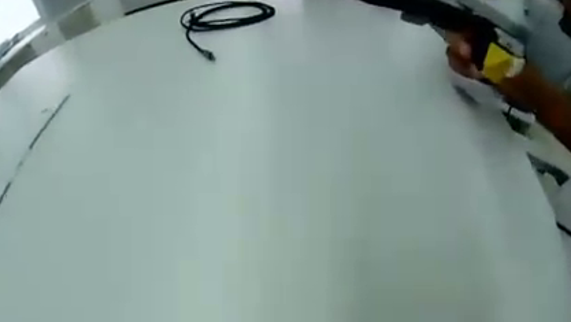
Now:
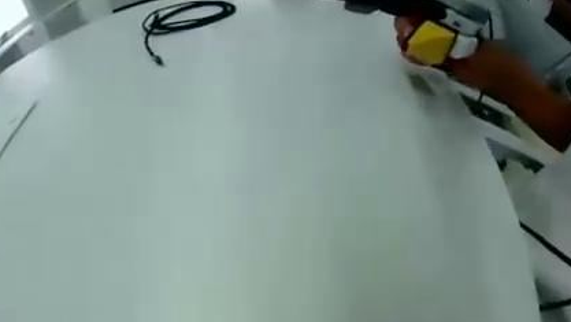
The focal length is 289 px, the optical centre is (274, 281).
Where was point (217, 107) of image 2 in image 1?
[276, 108]
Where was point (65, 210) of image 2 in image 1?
[116, 207]
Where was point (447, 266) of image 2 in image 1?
[502, 269]
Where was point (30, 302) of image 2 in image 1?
[79, 306]
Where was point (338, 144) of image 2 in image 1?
[401, 152]
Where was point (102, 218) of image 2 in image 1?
[164, 216]
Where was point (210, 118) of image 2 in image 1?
[272, 119]
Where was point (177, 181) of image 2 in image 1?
[248, 181]
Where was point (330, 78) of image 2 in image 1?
[380, 86]
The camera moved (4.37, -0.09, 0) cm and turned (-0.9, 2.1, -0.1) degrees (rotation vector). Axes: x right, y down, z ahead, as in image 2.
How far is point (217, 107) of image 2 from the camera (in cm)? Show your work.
In image 1: (276, 108)
Lens distortion: too large to triangulate
Depth ≈ 21.2 cm
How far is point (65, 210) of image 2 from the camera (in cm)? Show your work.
In image 1: (116, 207)
Lens distortion: too large to triangulate
Depth ≈ 18.2 cm
